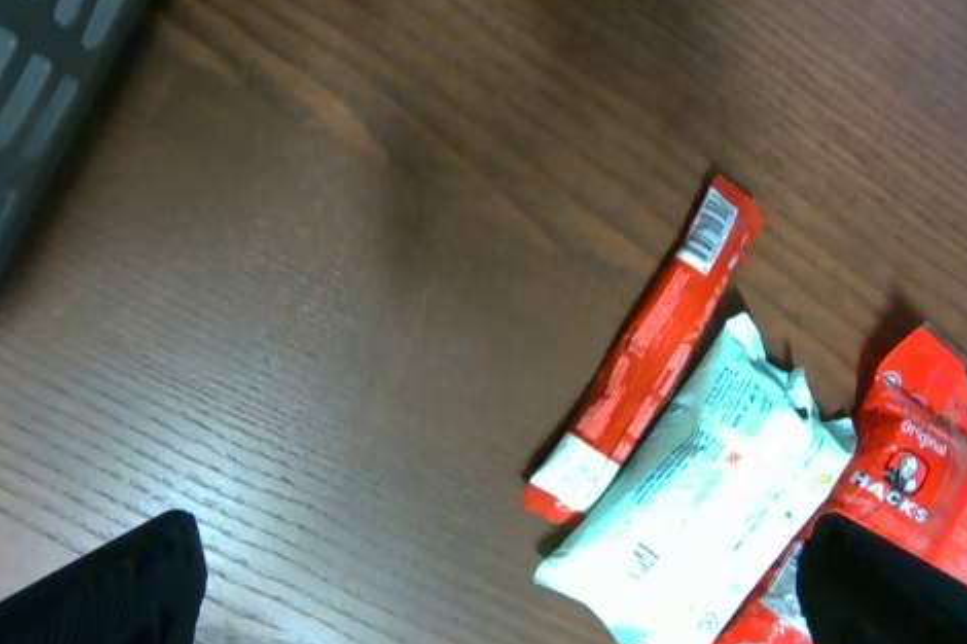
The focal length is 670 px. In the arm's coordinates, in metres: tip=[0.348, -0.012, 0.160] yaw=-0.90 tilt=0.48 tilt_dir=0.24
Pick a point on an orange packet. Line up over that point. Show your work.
Orange packet: at (947, 484)
Where the gripper would land: (400, 391)
Gap right in the image ≈ 0.218 m
Gap up in the image ≈ -0.037 m
Image right, in the arm's axes = (cos(yaw), sin(yaw)) = (cos(-0.90), sin(-0.90)) = (0.622, -0.783)
Image up, in the arm's axes = (-sin(yaw), cos(yaw)) = (0.783, 0.622)
Move = gap right · image right + gap up · image up = 0.218 · (0.622, -0.783) + (-0.037) · (0.783, 0.622) = (0.107, -0.194) m
Target = tip + move = (0.348, -0.012) + (0.107, -0.194) = (0.455, -0.206) m
Distance to move = √(0.107² + (-0.194)²) = 0.222 m
Lined up already (within 0.02 m)? 0.222 ≥ 0.02, so no
